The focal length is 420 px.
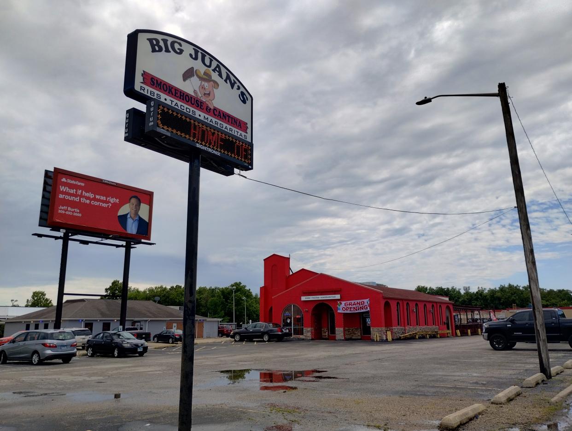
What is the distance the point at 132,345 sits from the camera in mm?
22812

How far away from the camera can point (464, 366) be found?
14633 millimetres

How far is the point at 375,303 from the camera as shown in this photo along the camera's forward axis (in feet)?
119

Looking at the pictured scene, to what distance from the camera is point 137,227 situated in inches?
1267

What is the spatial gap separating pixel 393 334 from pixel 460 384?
2720 centimetres

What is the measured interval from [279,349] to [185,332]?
837 inches

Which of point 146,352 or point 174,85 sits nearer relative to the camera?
point 174,85

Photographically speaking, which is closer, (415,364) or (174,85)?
(174,85)

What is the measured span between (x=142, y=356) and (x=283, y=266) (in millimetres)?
23938

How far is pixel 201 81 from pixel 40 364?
17467 mm

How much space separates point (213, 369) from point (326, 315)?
88.0ft

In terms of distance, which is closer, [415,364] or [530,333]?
[415,364]

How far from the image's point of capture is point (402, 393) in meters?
9.60

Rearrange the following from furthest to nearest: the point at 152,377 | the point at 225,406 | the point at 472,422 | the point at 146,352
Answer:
the point at 146,352, the point at 152,377, the point at 225,406, the point at 472,422

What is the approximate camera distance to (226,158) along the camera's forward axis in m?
7.90

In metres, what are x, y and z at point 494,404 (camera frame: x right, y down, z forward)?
(4.05, 3.67, 8.14)

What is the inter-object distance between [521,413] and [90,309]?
49.8 metres

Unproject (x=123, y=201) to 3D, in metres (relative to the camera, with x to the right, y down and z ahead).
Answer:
(-12.24, -1.04, 31.45)

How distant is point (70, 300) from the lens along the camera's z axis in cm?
5434

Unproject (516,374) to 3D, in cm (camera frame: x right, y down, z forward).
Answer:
(674, 464, 1227)

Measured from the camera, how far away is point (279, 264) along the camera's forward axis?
46.2 metres

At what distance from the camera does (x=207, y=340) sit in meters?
46.9

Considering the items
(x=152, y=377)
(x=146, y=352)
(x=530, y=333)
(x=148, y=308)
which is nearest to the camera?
(x=152, y=377)
